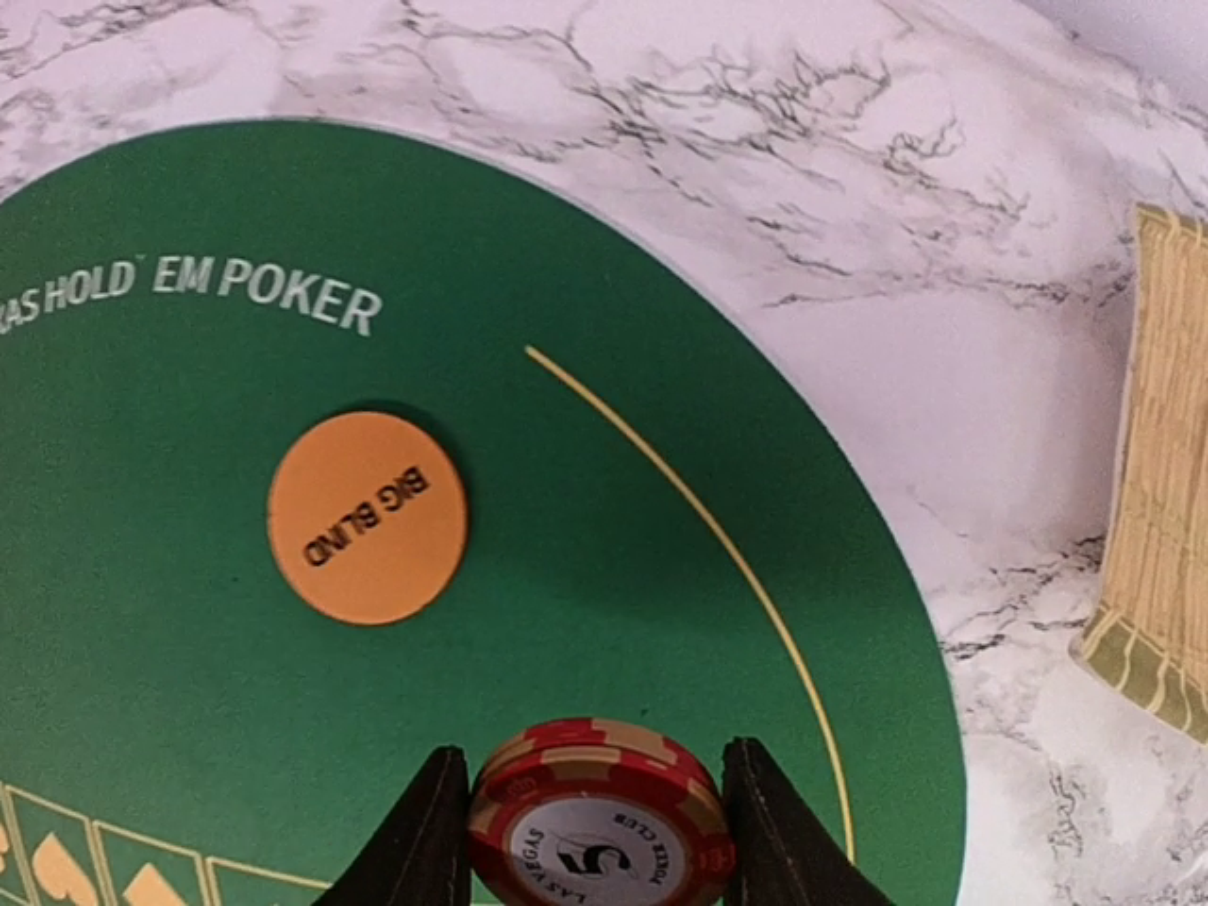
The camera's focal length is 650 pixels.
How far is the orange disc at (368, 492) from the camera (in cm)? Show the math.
Physical size ≈ 4.9 cm
Edges: (368, 412), (368, 623)
Size in pixels = 623 - 412 = 211 px
Depth = focal length · physical size / size in pixels = 650 · 4.9 / 211 = 15.1 cm
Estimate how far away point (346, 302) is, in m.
0.150
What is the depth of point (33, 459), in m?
0.147
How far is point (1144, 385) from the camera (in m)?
0.127
